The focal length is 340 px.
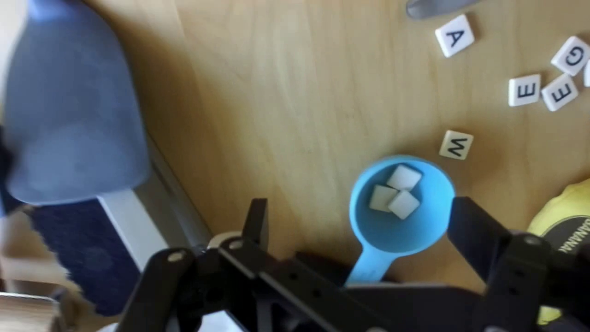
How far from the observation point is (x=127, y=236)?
22.2 centimetres

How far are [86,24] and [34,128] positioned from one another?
0.228 ft

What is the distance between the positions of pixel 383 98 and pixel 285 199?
0.339ft

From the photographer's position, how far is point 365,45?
21.8 centimetres

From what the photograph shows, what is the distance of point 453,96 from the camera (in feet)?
0.75

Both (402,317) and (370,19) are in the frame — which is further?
(370,19)

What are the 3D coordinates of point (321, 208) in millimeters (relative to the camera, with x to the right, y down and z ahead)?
(19, 31, 263)

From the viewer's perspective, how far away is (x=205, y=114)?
23.7 centimetres

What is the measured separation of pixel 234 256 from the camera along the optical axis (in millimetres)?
108

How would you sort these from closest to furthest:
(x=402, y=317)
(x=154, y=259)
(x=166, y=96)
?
(x=402, y=317), (x=154, y=259), (x=166, y=96)

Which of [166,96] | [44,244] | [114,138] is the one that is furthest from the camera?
[44,244]

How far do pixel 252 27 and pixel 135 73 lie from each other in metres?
0.09

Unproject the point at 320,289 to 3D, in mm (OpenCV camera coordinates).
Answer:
(6, 31, 86)

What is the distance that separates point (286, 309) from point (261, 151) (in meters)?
0.17

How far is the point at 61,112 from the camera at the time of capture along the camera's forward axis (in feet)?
0.66

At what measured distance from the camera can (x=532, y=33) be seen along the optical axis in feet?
0.70

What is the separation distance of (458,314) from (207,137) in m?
0.20

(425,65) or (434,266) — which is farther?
(434,266)

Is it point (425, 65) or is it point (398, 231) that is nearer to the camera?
point (425, 65)

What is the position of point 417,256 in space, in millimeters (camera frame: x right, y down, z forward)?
(99, 72, 278)

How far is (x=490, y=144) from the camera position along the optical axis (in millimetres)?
242

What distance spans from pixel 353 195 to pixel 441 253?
0.11 metres

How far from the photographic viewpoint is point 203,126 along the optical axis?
24.0 centimetres
